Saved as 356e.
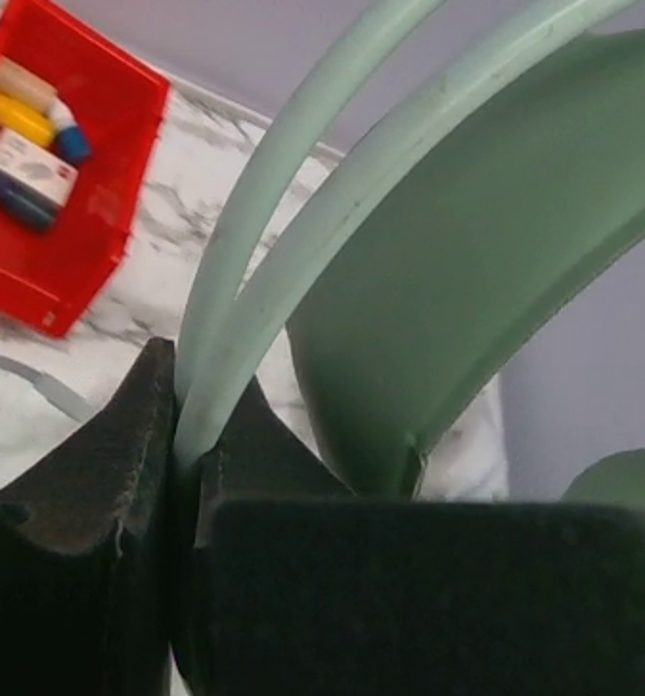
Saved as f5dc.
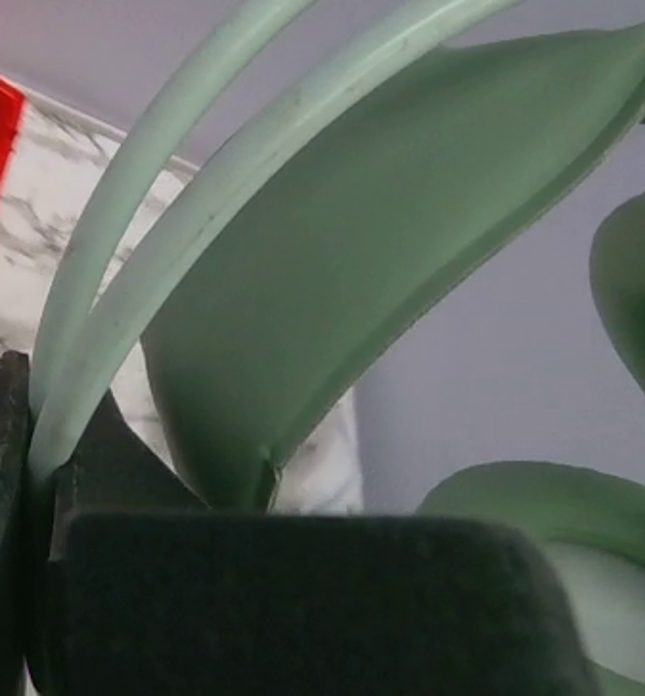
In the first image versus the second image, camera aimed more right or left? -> left
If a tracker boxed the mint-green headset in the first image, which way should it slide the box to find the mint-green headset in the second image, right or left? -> left
